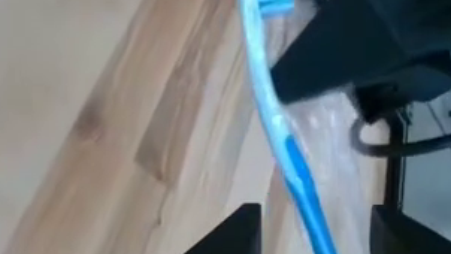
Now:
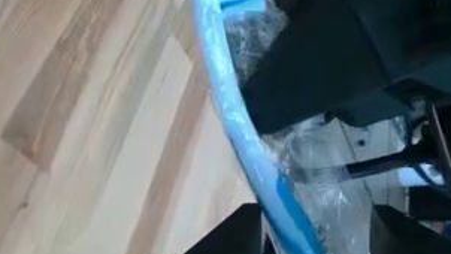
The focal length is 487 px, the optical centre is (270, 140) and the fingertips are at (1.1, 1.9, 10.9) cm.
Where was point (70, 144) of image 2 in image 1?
[192, 163]
